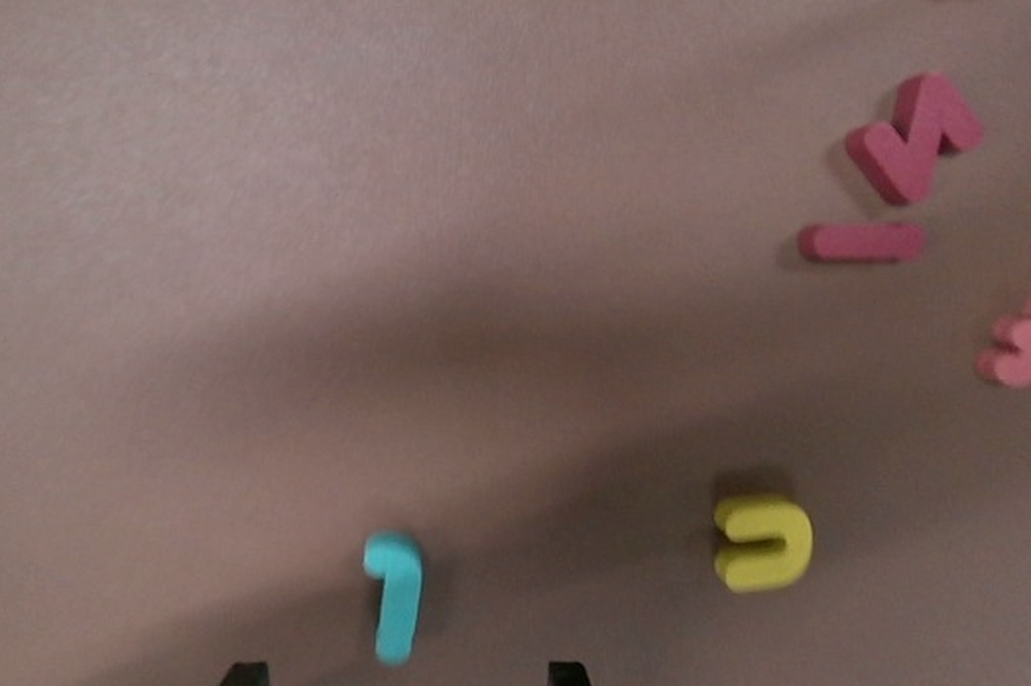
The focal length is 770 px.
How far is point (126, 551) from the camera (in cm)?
19.0
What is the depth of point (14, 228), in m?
0.17
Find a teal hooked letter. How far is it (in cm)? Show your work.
Location: (394, 598)
Endpoints: (389, 534), (405, 661)
Apparent size = sqrt((405 - 389)**2 + (661 - 534)**2) = 128 px
Physical size ~ 3.4 cm
Distance from the camera = focal length * physical size / apparent size = 770 * 3.4 / 128 = 20.5 cm
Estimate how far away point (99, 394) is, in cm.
18.0
